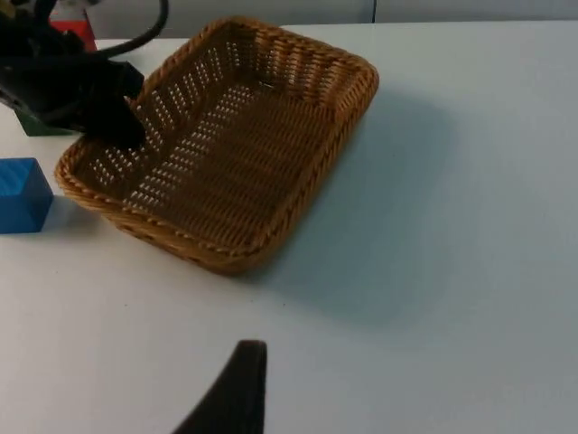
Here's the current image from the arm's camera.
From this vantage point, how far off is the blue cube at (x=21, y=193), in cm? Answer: ~48.5 centimetres
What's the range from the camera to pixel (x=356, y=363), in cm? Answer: ~42.2 centimetres
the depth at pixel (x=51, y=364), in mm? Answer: ~430 millimetres
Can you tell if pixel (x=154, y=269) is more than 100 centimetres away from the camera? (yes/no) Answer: no
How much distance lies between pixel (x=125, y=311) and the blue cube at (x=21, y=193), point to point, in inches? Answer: ~5.6 inches
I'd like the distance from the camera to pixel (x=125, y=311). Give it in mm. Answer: ~460 millimetres
